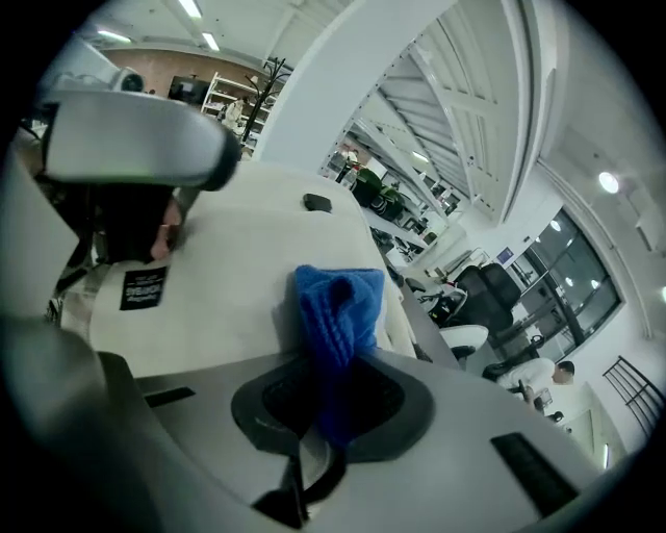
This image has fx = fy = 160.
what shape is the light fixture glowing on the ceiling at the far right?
it looks round.
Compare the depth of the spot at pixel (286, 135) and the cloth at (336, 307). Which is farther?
the spot at pixel (286, 135)
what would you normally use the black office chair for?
it's for sitting on, usually while working at a desk.
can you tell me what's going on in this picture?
a gripper is holding a bunched-up blue cloth over a pale covered surface, with a bright white office-like room and a person in the background.
